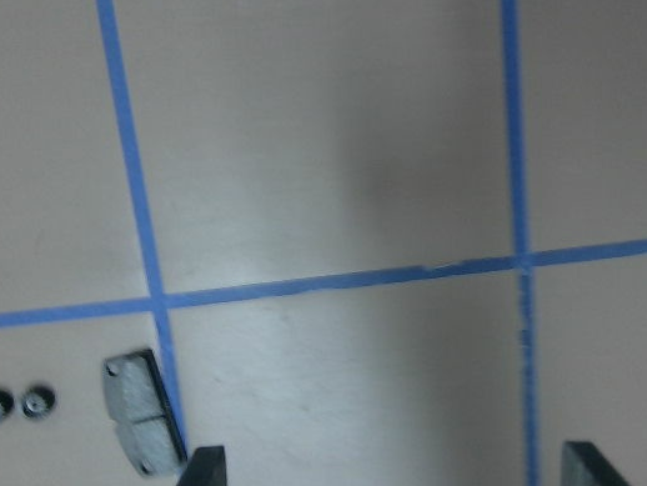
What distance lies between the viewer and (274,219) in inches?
14.78

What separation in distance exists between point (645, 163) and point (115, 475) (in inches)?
16.26

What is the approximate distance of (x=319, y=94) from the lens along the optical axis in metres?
0.361

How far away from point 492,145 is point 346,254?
116 millimetres

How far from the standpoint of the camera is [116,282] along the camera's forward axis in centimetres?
38.6

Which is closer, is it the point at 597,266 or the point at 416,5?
the point at 416,5

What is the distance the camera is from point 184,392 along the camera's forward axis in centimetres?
39.7

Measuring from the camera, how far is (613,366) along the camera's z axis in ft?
1.263

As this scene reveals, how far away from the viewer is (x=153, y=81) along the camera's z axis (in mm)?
363

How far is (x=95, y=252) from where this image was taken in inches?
15.07

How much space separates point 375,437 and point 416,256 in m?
0.130

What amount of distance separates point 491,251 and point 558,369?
0.312ft

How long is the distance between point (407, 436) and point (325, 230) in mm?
155

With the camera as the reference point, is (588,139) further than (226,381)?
No

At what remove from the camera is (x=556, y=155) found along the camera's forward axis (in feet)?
1.191

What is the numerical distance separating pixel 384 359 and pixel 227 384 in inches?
4.23

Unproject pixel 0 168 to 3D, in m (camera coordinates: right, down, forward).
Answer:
(-0.205, -0.047, 0.376)

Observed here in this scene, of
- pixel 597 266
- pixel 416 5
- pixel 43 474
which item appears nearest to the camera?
pixel 416 5

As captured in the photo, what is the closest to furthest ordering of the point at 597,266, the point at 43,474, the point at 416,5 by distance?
the point at 416,5 → the point at 597,266 → the point at 43,474

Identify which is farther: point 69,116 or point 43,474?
point 43,474

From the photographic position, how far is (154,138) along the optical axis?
0.369 m

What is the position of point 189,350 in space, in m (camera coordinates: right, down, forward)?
(-0.090, 0.072, 0.392)

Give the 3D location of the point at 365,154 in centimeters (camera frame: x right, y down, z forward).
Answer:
(2.7, -5.6, 36.7)
